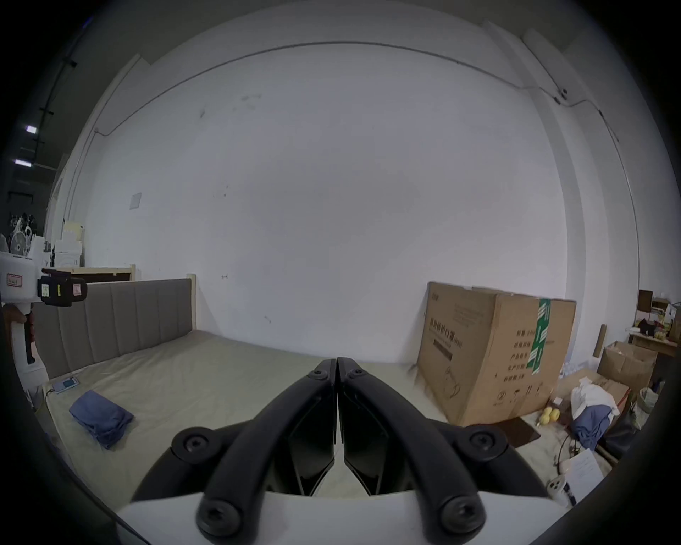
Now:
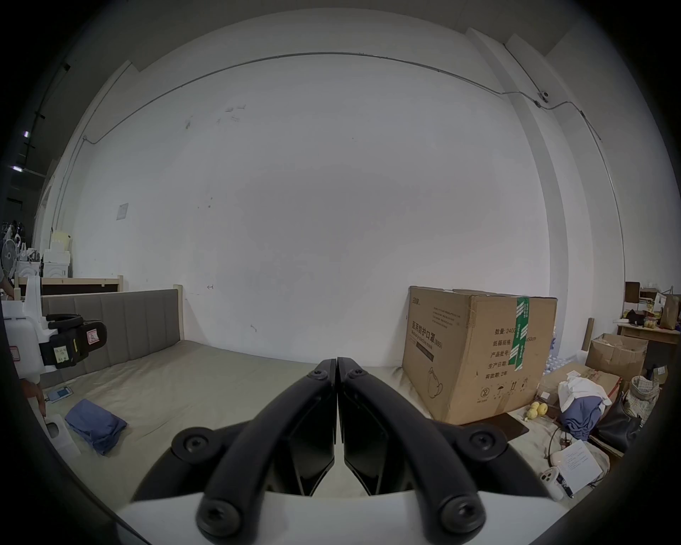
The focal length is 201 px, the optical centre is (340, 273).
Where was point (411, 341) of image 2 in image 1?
[429, 338]
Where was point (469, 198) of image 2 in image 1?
[490, 194]
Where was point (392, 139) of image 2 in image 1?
[412, 131]
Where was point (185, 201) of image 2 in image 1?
[199, 190]
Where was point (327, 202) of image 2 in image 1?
[347, 193]
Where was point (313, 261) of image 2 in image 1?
[330, 253]
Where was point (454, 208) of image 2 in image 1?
[475, 204]
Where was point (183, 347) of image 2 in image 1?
[195, 337]
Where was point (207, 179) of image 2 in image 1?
[222, 167]
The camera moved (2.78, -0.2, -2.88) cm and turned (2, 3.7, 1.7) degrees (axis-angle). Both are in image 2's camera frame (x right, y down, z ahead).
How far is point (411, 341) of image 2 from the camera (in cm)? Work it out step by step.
Match in image 1: (429, 338)
Lens distortion: too large to triangulate
Depth ~ 102.2 cm
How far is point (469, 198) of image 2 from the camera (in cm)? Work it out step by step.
Match in image 1: (490, 194)
Lens distortion: too large to triangulate
Depth ~ 115.3 cm
